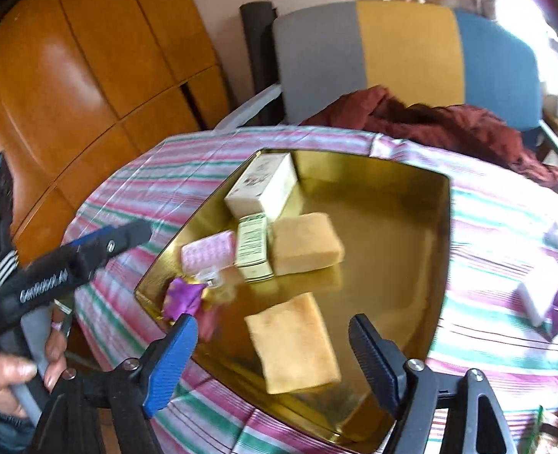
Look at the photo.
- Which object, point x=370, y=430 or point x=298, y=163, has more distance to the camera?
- My answer is point x=298, y=163.
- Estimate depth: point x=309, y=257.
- Point x=309, y=257 sits about 22.0 cm away.
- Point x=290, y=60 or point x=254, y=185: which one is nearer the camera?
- Point x=254, y=185 is nearer the lens.
